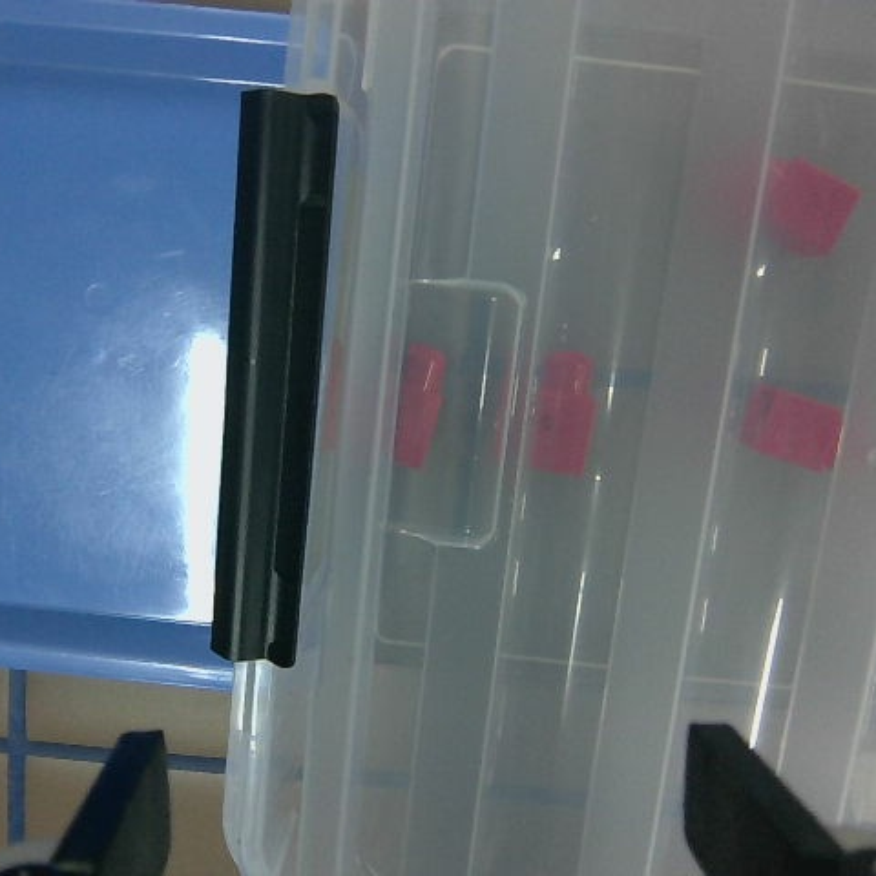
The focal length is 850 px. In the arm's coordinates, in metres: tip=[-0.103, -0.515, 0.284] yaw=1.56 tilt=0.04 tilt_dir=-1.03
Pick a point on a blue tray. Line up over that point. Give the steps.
Blue tray: at (28, 156)
Going straight down, the gripper lands at: (401, 479)
Gap right in the picture: about -0.183 m
Gap up in the picture: about 0.167 m
Picture right, in the arm's axes = (cos(yaw), sin(yaw)) = (cos(1.56), sin(1.56)) = (0.011, 1.000)
Picture up, in the arm's axes = (-sin(yaw), cos(yaw)) = (-1.000, 0.011)
Move = gap right * picture right + gap up * picture up = -0.183 * (0.011, 1.000) + 0.167 * (-1.000, 0.011) = (-0.169, -0.181) m
Goal = tip + move = (-0.103, -0.515) + (-0.169, -0.181) = (-0.272, -0.696) m
Distance to move = sqrt((-0.169)^2 + (-0.181)^2) = 0.248 m
Already lined up (within 0.02 m)? 0.248 >= 0.02, so no
